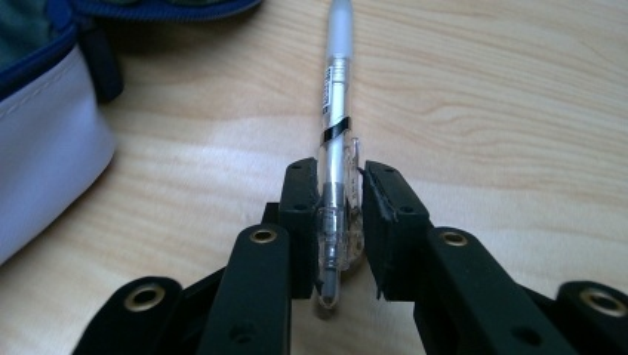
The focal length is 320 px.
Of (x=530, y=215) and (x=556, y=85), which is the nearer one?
(x=530, y=215)

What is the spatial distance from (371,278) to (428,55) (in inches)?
4.43

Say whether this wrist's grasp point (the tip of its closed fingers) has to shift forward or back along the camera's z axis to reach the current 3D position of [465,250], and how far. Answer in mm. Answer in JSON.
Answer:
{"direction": "back", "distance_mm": 46}

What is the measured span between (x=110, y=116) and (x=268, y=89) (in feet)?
0.208

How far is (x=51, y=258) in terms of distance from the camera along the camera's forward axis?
0.100 metres

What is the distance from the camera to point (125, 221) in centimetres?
10.7

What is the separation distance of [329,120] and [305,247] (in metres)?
0.051

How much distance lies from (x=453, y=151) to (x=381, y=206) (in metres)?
0.065

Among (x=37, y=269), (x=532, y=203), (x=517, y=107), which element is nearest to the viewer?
(x=37, y=269)

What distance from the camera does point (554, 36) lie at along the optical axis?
16.5cm

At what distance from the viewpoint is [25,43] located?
0.116 meters

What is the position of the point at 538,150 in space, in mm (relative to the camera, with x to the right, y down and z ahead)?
(92, -11, 131)

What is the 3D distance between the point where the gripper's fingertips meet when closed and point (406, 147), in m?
0.037

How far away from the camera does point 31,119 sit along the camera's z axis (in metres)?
0.085

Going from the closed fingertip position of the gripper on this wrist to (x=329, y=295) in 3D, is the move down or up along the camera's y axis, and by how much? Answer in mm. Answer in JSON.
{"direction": "down", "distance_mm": 29}

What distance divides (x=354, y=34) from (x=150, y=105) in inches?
3.88

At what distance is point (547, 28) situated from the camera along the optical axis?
0.167 metres

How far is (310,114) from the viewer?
0.430 ft

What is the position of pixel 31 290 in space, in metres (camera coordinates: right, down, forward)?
(-0.084, 0.034, 0.096)

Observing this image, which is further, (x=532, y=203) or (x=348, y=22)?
(x=348, y=22)

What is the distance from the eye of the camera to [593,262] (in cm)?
11.1

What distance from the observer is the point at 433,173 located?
0.402 feet

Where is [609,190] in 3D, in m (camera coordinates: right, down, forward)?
(0.115, 0.005, 0.125)

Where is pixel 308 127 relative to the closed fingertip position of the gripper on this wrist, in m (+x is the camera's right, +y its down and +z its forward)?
(-0.011, -0.026, 0.016)

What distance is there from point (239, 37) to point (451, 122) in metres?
0.103

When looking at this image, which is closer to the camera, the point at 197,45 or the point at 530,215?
the point at 530,215

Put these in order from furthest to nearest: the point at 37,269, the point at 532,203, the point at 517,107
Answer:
the point at 517,107 > the point at 532,203 > the point at 37,269
